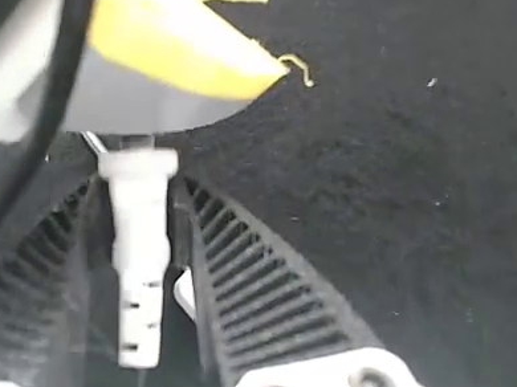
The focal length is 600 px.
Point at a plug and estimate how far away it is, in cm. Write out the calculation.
Location: (137, 267)
Edges: (138, 147), (138, 367)
Span in the image = 367 − 147 = 220 px
Physical span ≈ 4.2 cm
Depth = focal length × physical span / span in the image = 600 × 4.2 / 220 = 11.5 cm
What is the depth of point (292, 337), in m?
0.085
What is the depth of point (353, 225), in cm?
20.0
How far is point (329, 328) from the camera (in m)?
0.086
